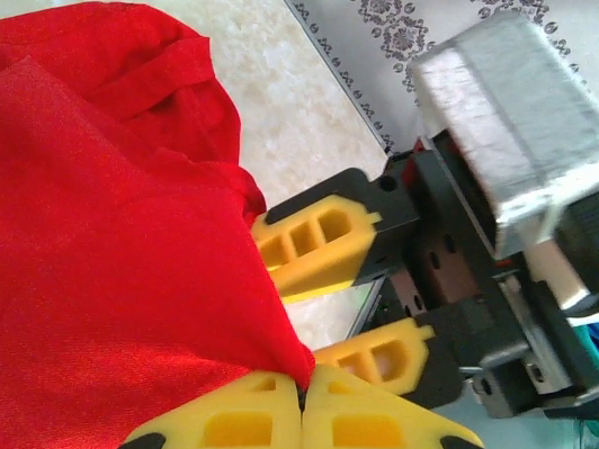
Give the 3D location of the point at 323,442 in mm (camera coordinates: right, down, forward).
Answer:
(3, 31, 62)

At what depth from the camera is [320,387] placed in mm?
80

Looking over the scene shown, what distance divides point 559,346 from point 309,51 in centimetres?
52.3

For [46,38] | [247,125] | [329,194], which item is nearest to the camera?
[329,194]

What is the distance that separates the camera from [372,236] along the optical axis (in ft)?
0.476

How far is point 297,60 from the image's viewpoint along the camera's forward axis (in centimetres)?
55.2

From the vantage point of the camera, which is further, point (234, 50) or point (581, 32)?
point (581, 32)

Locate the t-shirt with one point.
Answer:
(92,233)

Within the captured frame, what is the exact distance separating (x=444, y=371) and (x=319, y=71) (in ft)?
1.690

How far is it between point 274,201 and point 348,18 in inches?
13.94

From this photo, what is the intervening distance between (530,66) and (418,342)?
78 mm

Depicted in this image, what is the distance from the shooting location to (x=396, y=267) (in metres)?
0.185

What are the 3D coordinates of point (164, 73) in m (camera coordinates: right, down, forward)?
(-0.109, -0.122, 0.357)

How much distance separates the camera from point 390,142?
72.1 cm

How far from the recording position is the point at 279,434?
64 mm

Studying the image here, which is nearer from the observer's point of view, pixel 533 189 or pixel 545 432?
pixel 533 189

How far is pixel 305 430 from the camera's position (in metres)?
0.065

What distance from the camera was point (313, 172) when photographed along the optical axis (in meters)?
0.503
